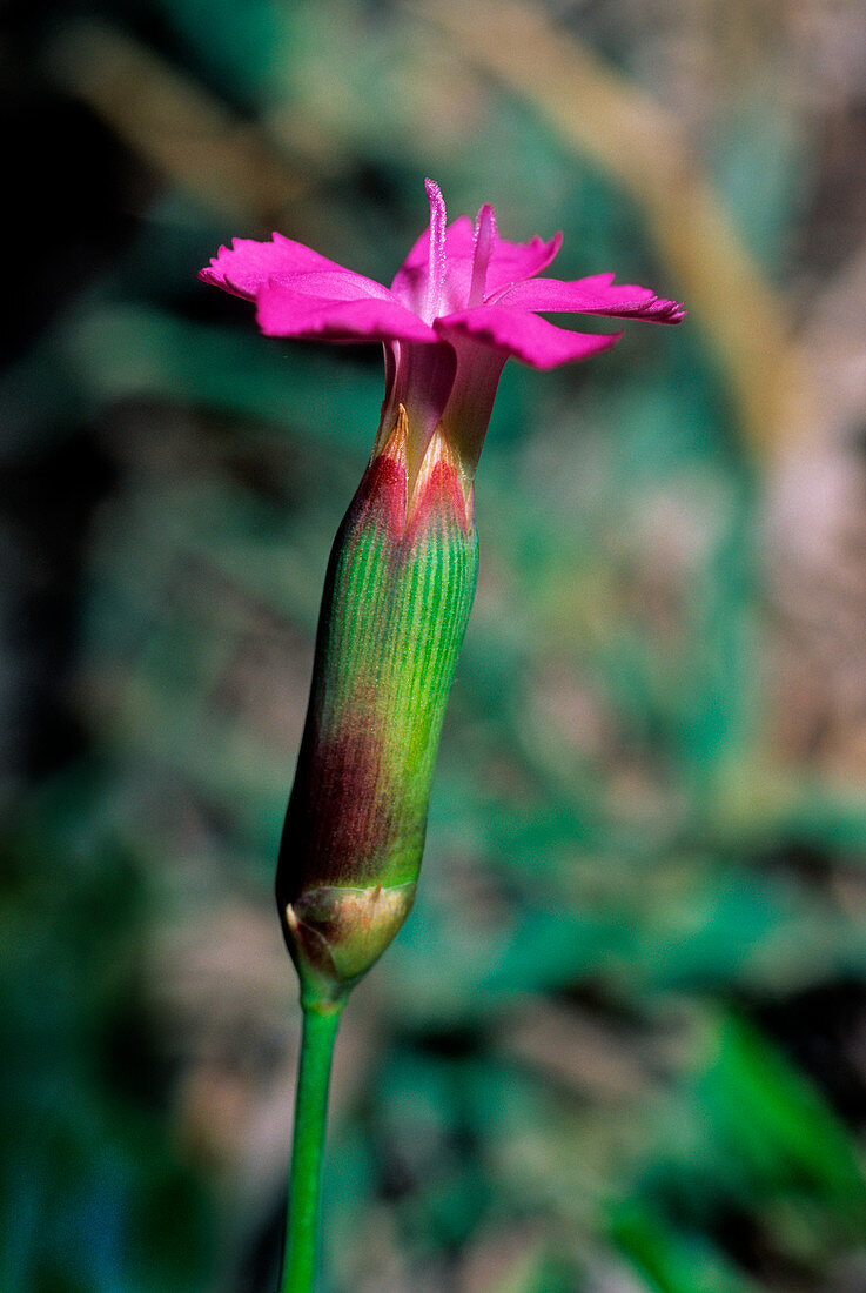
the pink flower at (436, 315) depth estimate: 53 millimetres
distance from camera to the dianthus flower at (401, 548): 50 millimetres
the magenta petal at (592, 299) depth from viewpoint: 49 millimetres
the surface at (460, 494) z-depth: 51 millimetres
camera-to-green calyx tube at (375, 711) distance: 51 millimetres
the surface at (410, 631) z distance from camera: 50 millimetres
